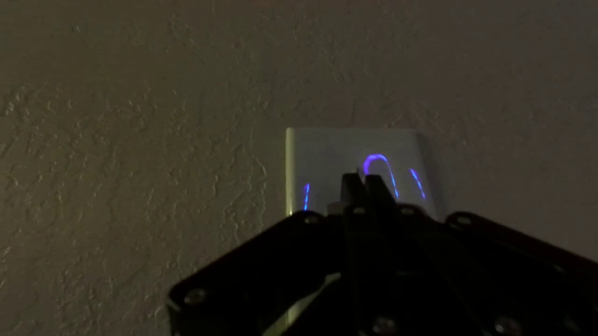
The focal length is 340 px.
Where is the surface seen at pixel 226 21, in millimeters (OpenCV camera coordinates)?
(-56, -112, 260)

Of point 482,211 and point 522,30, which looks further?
point 522,30

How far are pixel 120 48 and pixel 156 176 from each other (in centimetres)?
10.7

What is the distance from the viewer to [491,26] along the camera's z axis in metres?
0.278

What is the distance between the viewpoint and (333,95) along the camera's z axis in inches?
9.16

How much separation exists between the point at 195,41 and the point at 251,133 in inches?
3.53

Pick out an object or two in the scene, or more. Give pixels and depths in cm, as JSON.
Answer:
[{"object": "plate", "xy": [322, 153], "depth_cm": 20.6}]

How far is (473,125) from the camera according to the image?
0.228m

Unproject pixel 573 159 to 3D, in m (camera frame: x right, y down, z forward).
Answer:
(0.175, -0.007, 0.221)

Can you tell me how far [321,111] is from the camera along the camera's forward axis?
22.6 centimetres

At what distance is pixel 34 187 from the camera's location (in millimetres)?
186

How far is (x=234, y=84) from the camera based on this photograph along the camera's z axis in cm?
23.1

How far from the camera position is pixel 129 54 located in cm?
23.6

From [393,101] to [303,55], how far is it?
7.3 centimetres

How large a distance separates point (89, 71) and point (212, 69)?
7.9 centimetres

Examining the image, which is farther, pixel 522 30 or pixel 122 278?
pixel 522 30

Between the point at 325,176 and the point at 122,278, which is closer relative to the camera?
the point at 122,278

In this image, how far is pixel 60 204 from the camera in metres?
0.183
